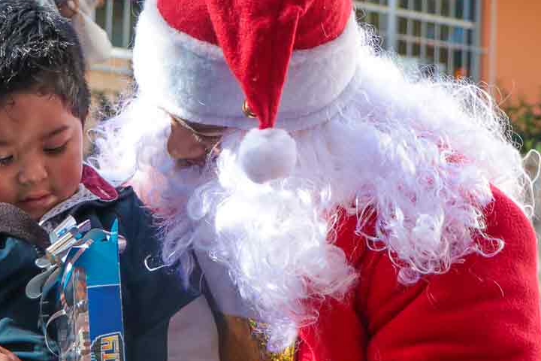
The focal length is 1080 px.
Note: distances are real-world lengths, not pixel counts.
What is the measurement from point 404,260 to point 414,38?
34.5 ft

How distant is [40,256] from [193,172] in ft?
1.05

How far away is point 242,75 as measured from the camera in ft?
5.70

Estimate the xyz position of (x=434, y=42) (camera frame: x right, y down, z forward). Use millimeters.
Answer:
(1804, -1519, 12171)

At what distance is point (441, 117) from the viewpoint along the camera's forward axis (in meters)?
1.99

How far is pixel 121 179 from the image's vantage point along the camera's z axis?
85.2 inches

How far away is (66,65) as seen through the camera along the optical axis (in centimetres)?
207

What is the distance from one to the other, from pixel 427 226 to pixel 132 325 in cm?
57

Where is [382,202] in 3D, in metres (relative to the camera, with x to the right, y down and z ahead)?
(0.18, 0.04, 1.80)

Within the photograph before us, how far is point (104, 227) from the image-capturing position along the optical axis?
1986 millimetres

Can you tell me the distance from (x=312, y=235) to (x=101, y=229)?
14.0 inches

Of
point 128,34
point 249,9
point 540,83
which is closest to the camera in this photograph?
point 249,9

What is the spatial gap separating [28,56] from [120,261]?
1.37 feet

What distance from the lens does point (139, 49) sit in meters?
2.05

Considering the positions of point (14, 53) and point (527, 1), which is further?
point (527, 1)

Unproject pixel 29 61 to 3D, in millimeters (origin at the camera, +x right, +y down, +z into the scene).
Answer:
(-448, -222, 1990)

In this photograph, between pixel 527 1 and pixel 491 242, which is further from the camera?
pixel 527 1

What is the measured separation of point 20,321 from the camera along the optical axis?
6.27ft

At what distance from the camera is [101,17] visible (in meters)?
10.3

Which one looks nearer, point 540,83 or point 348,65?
point 348,65

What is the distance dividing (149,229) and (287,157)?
1.31 feet

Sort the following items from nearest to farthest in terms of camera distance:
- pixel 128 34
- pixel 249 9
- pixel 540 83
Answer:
pixel 249 9 < pixel 128 34 < pixel 540 83

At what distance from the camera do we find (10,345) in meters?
1.90
